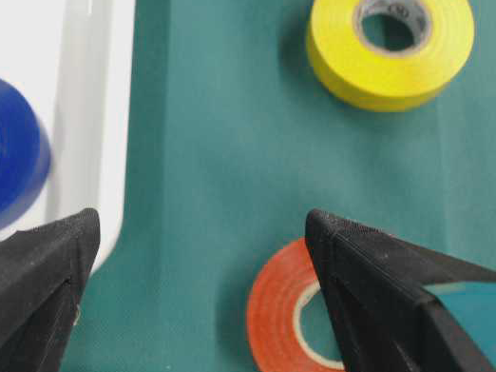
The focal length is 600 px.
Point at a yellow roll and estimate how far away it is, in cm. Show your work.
Position in the image: (376, 79)
Edge pixels: (307, 43), (472, 43)
Apparent size = 472 - 307 = 165 px
Physical size ~ 7.4 cm
Distance from the camera = focal length * physical size / apparent size = 600 * 7.4 / 165 = 26.9 cm
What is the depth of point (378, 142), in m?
0.280
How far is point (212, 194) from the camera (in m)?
0.275
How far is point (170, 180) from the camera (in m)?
0.278
